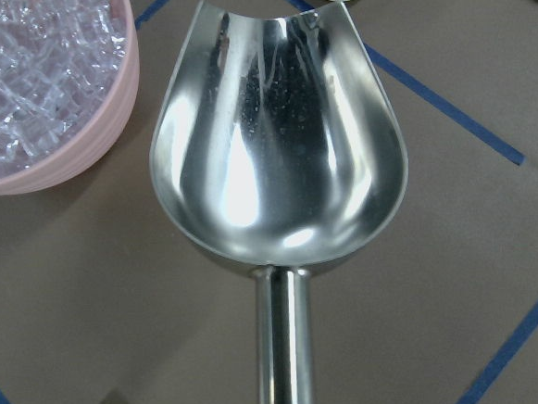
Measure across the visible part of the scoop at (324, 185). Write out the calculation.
Actual size ≈ 9.9 cm
Endpoints: (196, 242), (405, 150)
Size in the image = √((405 − 196)² + (242 − 150)²) = 228 px
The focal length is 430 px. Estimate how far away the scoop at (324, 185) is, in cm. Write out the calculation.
Depth = focal length × actual size ÷ size in the image = 430 × 9.9 ÷ 228 = 18.7 cm
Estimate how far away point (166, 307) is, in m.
0.33
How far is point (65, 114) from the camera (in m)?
0.31
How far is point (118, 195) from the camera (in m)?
0.35
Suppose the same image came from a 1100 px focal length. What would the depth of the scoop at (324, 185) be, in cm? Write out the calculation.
Depth = focal length × actual size ÷ size in the image = 1100 × 9.9 ÷ 228 = 47.8 cm
